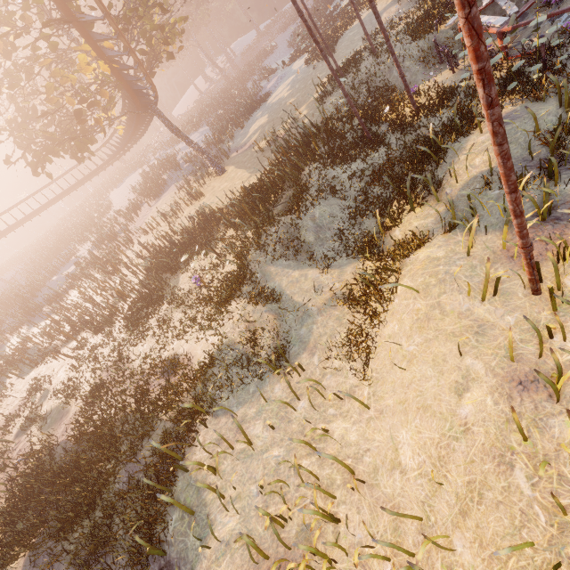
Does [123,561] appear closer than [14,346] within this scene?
Yes

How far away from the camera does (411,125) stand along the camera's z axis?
12133 millimetres

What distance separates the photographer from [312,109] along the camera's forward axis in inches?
747

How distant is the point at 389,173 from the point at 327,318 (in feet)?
21.1

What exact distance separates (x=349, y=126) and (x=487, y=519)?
1517cm

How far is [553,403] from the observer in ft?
14.1

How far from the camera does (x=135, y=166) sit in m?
44.3

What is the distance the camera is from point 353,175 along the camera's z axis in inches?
463

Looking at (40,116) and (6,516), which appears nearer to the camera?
(6,516)

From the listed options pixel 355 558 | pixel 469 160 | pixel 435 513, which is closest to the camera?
pixel 355 558

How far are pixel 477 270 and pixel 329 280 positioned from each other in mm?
4413

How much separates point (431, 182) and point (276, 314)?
650 centimetres

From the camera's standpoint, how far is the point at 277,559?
559 centimetres

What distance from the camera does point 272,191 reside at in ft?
47.6

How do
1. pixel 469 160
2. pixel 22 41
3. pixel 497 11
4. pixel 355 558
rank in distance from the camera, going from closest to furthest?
pixel 355 558, pixel 469 160, pixel 497 11, pixel 22 41

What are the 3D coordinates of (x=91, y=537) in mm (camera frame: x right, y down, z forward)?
(-5066, 6603, 7453)

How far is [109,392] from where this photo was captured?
1136 cm

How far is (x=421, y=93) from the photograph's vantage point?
1240cm

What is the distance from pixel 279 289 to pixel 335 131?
28.3ft

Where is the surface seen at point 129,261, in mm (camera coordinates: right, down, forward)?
(-10761, -1634, 19734)

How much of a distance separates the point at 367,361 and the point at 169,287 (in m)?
11.3

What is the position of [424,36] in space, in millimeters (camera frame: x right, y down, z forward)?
(6973, -12409, 14258)
